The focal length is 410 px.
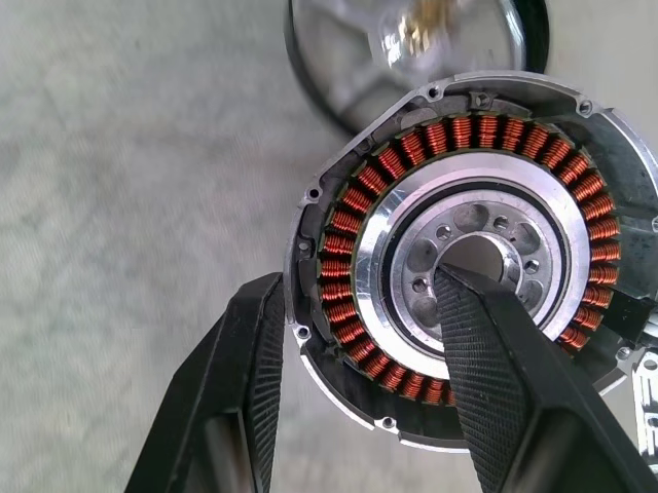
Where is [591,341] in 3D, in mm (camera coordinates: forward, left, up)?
(121, -80, -29)

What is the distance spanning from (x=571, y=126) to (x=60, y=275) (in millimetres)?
147

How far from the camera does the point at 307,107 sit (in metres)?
0.131

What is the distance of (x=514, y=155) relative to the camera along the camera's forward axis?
106 mm

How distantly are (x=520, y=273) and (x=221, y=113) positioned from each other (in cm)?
10.1

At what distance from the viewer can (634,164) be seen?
104mm

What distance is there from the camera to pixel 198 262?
0.122m

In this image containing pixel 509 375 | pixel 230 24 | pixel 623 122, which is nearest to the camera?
pixel 509 375

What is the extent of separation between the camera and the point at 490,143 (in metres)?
0.106

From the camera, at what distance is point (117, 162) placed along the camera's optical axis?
0.395ft

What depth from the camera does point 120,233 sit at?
0.118 m

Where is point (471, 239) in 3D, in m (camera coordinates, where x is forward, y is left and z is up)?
(0.113, -0.041, 0.002)

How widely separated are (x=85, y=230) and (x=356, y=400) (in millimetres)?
91

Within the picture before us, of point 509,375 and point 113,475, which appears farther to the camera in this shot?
point 113,475

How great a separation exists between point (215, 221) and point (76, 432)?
7.1cm

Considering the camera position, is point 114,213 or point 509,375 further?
point 114,213

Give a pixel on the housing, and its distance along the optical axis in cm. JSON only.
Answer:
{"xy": [469, 252], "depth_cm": 11.3}

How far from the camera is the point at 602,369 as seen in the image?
0.114 m
